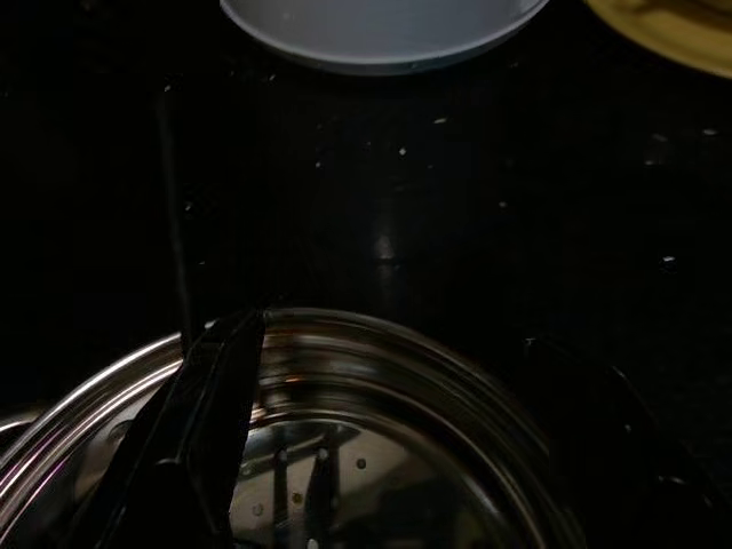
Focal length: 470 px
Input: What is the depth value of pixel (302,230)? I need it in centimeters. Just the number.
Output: 23.6
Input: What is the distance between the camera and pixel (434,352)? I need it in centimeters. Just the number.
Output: 14.6
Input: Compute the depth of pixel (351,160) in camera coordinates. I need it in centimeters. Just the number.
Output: 25.5
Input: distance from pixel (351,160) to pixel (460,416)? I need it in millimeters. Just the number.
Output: 158
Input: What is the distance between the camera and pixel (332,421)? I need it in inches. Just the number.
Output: 6.3
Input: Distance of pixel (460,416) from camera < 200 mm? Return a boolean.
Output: true
